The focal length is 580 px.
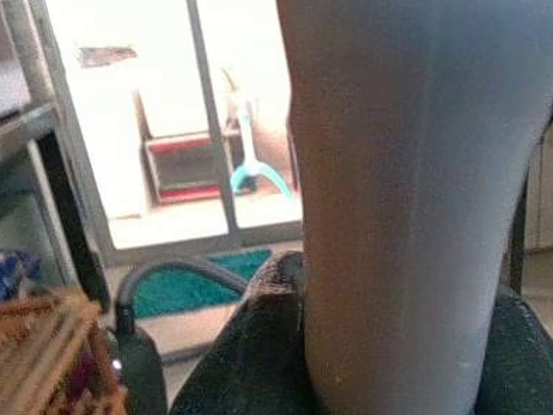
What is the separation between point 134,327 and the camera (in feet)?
3.60

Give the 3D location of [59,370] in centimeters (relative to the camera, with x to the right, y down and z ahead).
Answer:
(-28.6, 21.7, 78.0)

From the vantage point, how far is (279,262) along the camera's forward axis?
7.9 cm

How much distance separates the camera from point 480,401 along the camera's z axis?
5.9 centimetres

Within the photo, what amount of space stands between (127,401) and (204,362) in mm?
1032

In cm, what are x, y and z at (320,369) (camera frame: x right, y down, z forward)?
(0.5, 1.8, 6.2)

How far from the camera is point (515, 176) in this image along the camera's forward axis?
5.6 cm

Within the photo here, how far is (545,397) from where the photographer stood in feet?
0.18

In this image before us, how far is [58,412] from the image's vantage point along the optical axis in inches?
37.43

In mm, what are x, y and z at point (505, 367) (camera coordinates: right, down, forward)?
(24, 17, 59)

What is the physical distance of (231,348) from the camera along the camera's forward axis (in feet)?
0.22

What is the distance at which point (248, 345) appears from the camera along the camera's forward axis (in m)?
0.07

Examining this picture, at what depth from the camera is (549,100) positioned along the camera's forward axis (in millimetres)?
59
